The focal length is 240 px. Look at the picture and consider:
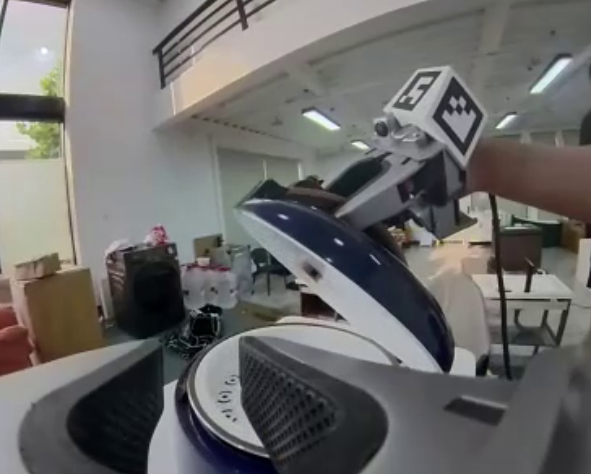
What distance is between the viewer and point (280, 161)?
581.3cm

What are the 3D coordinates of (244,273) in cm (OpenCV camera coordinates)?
(-80.6, 60.6, 395.2)

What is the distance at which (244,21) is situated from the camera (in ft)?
6.753

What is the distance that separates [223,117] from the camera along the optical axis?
3.770 metres

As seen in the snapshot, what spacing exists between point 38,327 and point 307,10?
3.274m

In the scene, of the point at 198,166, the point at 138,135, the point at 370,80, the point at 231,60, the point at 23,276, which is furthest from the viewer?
the point at 198,166

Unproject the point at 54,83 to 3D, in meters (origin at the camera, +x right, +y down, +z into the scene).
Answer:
(-2.844, -2.002, 1.716)

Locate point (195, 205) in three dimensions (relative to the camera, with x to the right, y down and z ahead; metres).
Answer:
(-1.540, -0.499, 3.605)

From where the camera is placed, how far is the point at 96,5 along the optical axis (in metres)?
1.825

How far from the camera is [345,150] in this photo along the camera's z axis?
6.632 meters

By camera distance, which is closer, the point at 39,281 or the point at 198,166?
the point at 39,281

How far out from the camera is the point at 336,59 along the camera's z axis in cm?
252.5

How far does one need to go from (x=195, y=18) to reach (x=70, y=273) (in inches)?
135.02

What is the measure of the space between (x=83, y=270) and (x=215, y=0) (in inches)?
132.07

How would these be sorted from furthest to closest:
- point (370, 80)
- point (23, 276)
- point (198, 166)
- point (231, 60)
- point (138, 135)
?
point (198, 166), point (370, 80), point (138, 135), point (231, 60), point (23, 276)

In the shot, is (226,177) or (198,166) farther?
(226,177)

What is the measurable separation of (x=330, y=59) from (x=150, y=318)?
3405 millimetres

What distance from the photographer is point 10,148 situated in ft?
4.527

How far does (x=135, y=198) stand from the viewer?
267.8cm

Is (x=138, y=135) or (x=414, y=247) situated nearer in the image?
(x=138, y=135)

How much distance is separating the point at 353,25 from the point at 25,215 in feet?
12.306

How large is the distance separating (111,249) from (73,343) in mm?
961

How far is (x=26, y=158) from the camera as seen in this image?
1.566m
